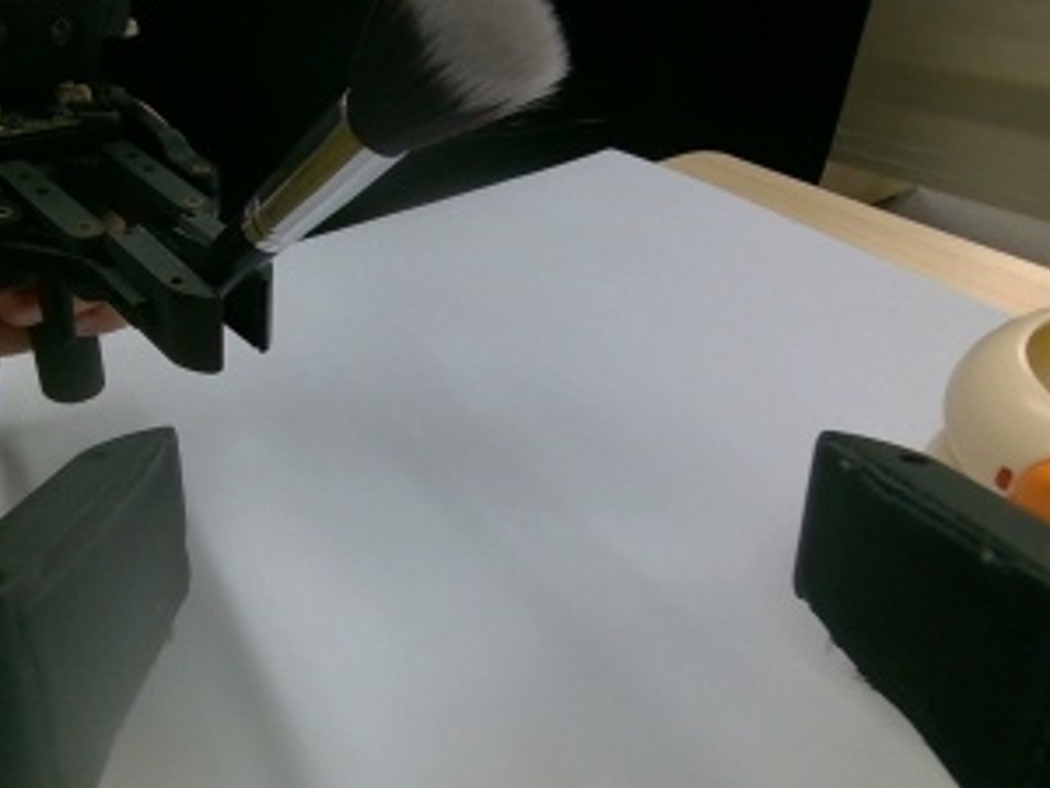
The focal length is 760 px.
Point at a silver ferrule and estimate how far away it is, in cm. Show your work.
Pixel: (334, 173)
Endpoints: (291, 169), (334, 210)
Span in pixels = sqrt((334 - 291)^2 + (210 - 169)^2) = 59 px
True span: about 1.1 cm
Distance = focal length * true span / span in pixels = 760 * 1.1 / 59 = 14.2 cm
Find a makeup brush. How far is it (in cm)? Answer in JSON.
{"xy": [463, 61], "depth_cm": 10.8}
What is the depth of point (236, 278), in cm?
18.3
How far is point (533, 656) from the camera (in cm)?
25.9
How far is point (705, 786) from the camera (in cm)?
21.8
